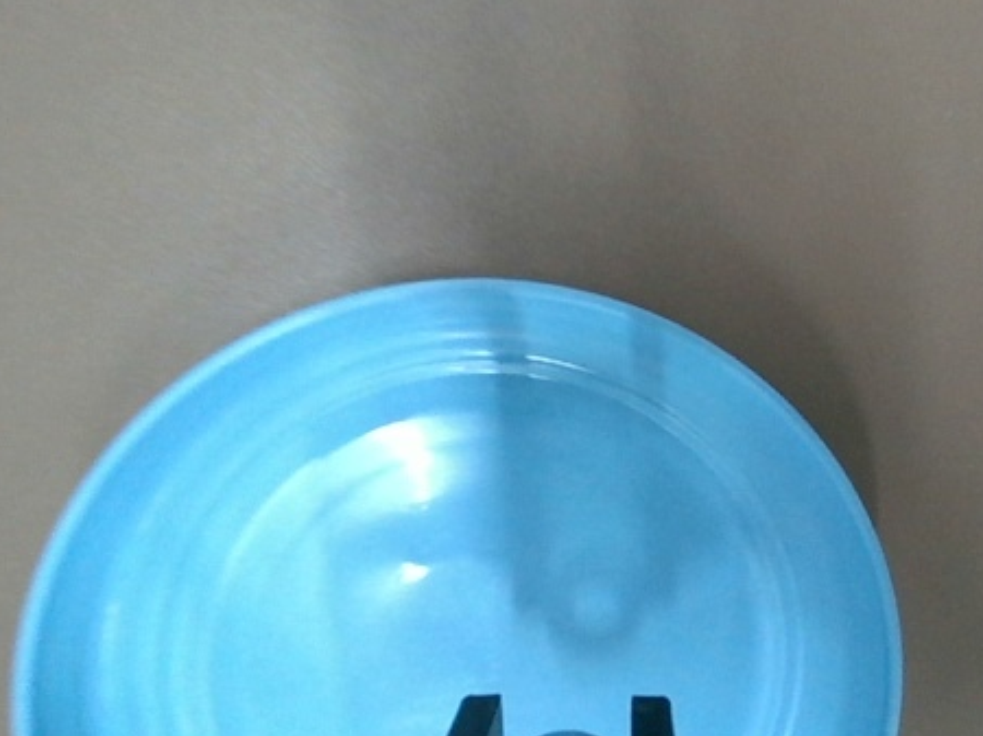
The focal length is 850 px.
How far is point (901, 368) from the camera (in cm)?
21.5
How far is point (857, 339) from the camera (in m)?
0.213
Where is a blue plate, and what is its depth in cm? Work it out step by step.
Position in the image: (431, 492)
Edge pixels: (26, 610), (872, 531)
Span in pixels = √((872 − 26)² + (610 − 531)²) = 850 px
Actual span ≈ 18.3 cm
Distance = focal length × actual span / span in pixels = 850 × 18.3 / 850 = 18.3 cm
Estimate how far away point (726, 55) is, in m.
0.199
